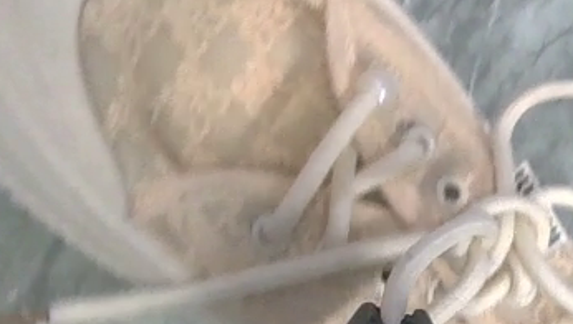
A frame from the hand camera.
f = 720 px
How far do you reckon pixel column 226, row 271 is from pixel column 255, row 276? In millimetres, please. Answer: 6 mm
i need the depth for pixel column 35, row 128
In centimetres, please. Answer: 14.4 cm
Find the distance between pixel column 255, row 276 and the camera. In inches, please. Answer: 6.1 in
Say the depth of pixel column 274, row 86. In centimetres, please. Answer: 17.5 cm
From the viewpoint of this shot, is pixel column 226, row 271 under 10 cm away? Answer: No
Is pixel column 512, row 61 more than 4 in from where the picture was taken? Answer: Yes
